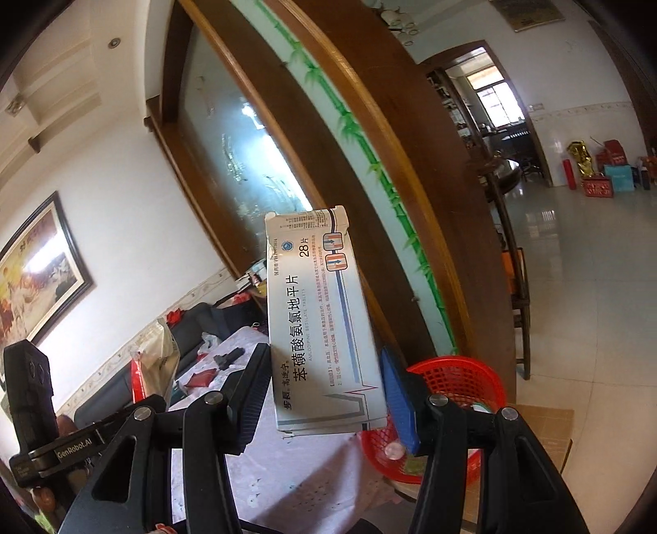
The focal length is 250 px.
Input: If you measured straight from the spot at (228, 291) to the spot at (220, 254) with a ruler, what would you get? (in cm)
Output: 43.8 centimeters.
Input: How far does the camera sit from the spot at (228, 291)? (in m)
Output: 2.080 meters.
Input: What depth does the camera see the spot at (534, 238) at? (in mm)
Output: 1787 millimeters.
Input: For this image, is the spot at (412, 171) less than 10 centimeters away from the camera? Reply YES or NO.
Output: NO.
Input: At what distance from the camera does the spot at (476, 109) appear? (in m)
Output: 3.346 meters.
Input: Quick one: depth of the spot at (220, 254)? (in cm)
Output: 175.6 centimeters.
